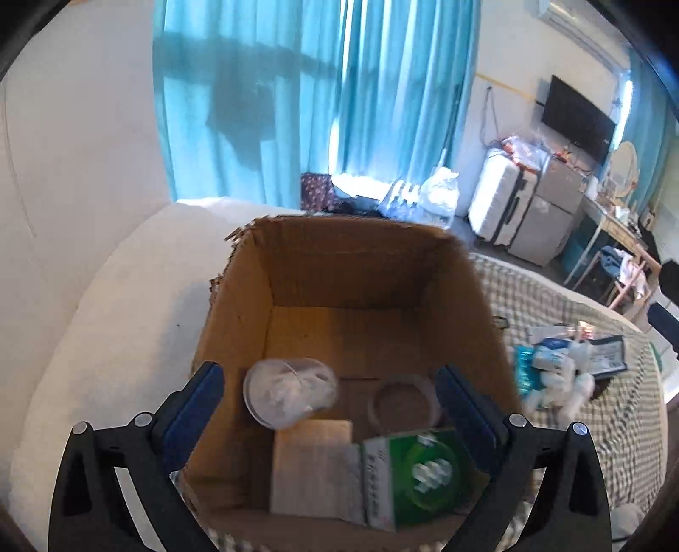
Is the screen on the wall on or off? It looks off.
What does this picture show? A two-fingered gripper is held over a cardboard box with a few items inside, on a bed in a room with curtains, a wall-mounted screen and a suitcase.
From where this photo was taken, how far away is the box at pixel (x=238, y=315)? In inches, please. Reply in plain English. The box at pixel (x=238, y=315) sits 8.0 in from the camera.
Find the distance between pixel (x=502, y=145) and the camera. In inches, please. Reply in plain English. From the viewpoint of this photo, pixel (x=502, y=145) is 51.0 in away.
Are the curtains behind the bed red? No, they're turquoise blue.
